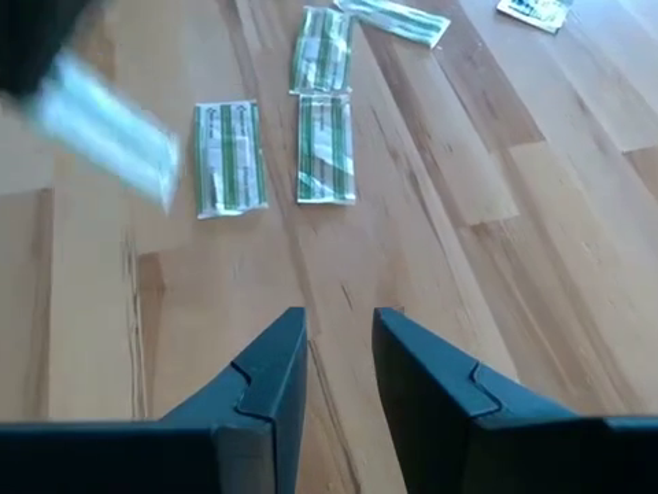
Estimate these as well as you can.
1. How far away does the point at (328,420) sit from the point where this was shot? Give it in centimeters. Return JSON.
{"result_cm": 20.6}
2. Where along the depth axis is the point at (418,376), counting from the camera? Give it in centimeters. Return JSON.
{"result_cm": 7.5}
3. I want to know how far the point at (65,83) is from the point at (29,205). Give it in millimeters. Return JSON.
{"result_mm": 116}
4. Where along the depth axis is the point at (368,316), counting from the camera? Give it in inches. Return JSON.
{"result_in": 9.1}
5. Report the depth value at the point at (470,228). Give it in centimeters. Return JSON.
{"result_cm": 26.3}
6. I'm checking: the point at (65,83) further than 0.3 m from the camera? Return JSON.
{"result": false}
